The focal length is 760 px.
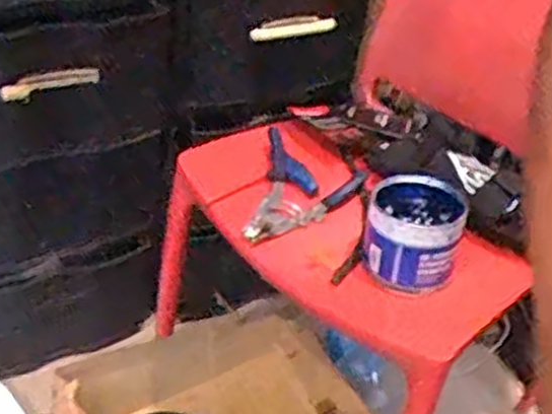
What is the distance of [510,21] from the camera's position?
1.124m

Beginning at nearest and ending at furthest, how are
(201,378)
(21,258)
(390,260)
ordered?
(390,260), (21,258), (201,378)

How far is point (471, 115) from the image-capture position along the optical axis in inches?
46.17

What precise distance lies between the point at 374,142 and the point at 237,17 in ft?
0.813

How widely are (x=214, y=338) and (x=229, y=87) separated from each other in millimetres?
378

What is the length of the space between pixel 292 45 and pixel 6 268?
1.724 ft

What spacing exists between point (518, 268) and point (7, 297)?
70.6 cm

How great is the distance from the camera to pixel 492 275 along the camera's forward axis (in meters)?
0.820

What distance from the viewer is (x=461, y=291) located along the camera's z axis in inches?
31.85

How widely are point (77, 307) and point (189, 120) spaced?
0.345 meters

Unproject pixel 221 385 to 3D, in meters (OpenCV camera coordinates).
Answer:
(-0.085, 0.277, 1.186)

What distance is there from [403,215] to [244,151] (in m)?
0.225

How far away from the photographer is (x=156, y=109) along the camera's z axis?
3.397ft

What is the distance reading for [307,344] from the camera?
3.791 feet

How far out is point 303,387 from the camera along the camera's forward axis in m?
1.106

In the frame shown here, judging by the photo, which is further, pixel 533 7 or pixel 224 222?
pixel 533 7

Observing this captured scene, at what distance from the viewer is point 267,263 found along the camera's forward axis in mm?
844

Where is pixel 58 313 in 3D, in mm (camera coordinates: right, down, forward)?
(-332, 162, 1157)

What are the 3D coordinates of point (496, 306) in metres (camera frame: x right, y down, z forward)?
(0.227, 0.103, 0.790)

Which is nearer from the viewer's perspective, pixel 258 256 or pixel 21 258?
pixel 258 256

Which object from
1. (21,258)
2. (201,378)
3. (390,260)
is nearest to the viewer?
(390,260)

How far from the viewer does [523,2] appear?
111.9cm
